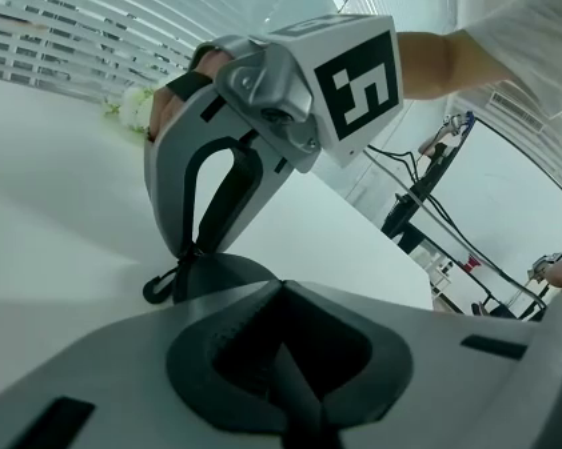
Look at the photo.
Q: What depth does the camera see the surface at column 311, row 121 at (mm)? Return JSON.
A: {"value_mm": 119}
Q: Estimate the true distance between the surface at column 107, row 152 and the surface at column 212, row 16. I need it in mm. Return JSON.
A: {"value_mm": 314}
Q: From where this photo was taken, how far away is the surface at column 123, row 308 (mm)? Return JSON.
A: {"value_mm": 113}
Q: Distance from camera to the surface at column 107, row 152: does it exceed 400 millimetres? Return JSON.
A: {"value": false}
Q: Depth to the surface at column 212, row 16, please. I need it in mm. Return JSON.
A: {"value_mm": 241}
Q: Please determine how far apart the surface at column 172, row 185 and the surface at column 239, row 263 are. I need it in mm. Return JSON.
A: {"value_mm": 72}
Q: Distance of the surface at column 172, row 185 from the lens (mm)? Return JSON.
A: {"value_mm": 103}
Q: i need the depth for the surface at column 239, row 263
I need it in mm. Return JSON.
A: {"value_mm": 147}
